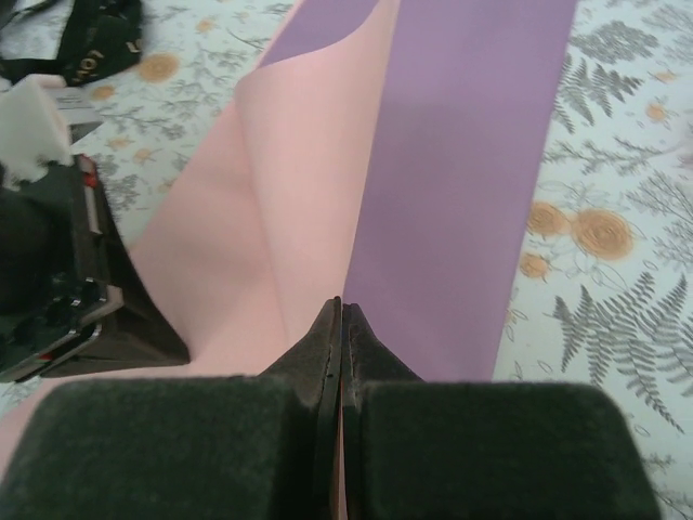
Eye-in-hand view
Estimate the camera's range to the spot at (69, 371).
21.3 cm, roughly.
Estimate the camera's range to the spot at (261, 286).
29.5 cm, roughly.
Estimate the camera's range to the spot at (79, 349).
19.6 cm, roughly.
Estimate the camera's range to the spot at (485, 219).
30.8 cm, roughly.
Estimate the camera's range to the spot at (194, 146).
35.5 cm, roughly.
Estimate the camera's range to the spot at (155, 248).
31.4 cm, roughly.
